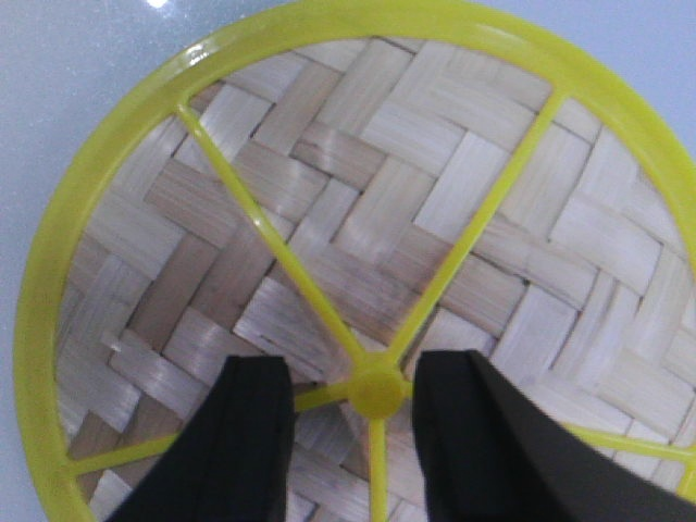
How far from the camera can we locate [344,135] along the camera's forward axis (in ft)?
0.494

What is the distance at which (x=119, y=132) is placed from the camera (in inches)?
6.31

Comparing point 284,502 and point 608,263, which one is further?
point 608,263

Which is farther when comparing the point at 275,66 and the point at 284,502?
the point at 275,66

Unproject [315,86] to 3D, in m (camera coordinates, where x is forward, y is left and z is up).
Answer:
(0.155, 0.008, 0.047)

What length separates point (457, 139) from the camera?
150 mm

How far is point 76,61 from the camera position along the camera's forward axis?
0.181 metres

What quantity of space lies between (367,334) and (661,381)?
8.6cm

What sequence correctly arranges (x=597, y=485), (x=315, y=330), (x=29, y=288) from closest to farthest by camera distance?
1. (x=597, y=485)
2. (x=315, y=330)
3. (x=29, y=288)

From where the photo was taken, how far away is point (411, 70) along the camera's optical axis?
0.508 feet

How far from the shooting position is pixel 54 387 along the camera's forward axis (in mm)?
156

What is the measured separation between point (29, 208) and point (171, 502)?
0.145 m

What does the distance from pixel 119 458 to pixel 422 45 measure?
0.480ft

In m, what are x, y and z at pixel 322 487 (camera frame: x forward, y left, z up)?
(0.142, 0.006, -0.063)

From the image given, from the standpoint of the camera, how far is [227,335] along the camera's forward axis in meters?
0.145

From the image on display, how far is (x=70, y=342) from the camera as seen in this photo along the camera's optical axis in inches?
6.15

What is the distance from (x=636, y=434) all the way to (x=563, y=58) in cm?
10.9

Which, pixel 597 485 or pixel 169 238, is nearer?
pixel 597 485

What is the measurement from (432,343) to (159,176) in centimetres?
9.0

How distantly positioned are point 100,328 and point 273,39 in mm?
98

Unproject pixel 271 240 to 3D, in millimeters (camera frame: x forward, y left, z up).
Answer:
(145, 20, 2)

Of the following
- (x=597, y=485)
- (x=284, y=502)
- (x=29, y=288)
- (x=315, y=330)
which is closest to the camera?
(x=597, y=485)

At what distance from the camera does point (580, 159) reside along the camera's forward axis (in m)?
0.152
